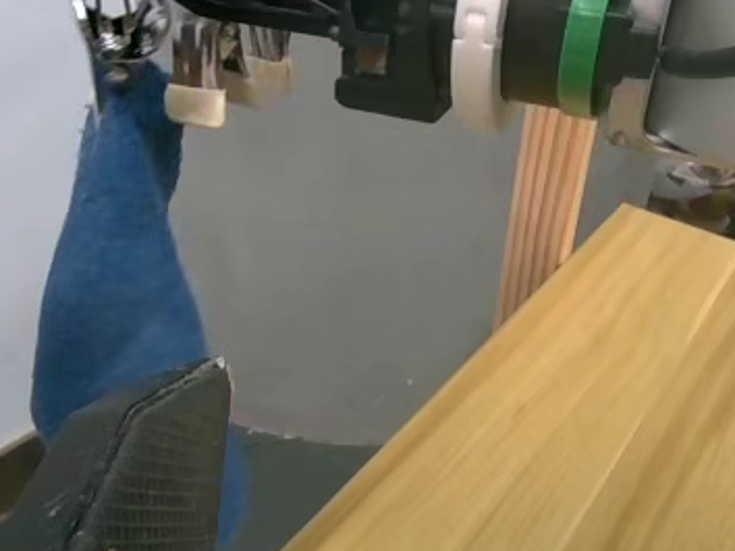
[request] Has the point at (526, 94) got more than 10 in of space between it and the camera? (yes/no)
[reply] no
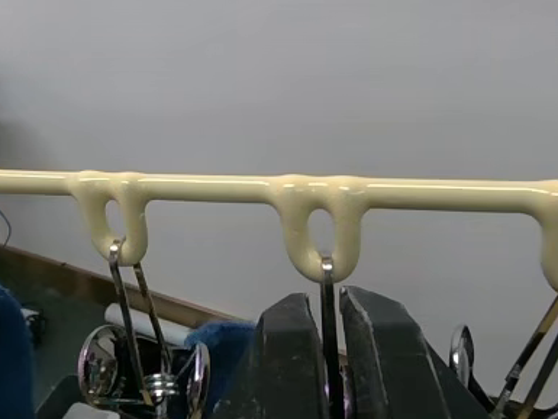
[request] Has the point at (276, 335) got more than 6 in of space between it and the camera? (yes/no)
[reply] no
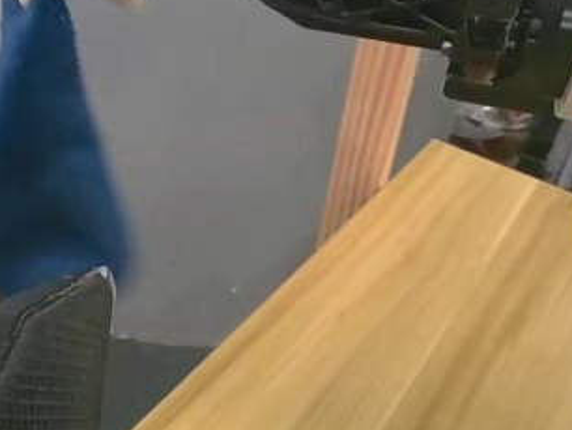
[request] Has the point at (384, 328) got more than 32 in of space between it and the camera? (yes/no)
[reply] no
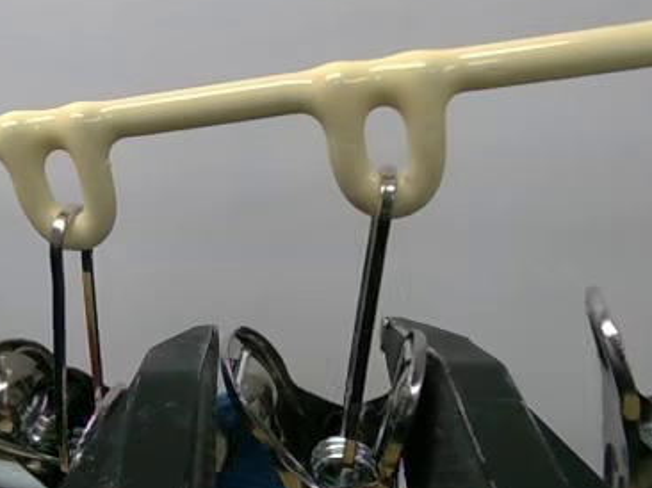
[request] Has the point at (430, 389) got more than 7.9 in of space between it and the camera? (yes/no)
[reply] no
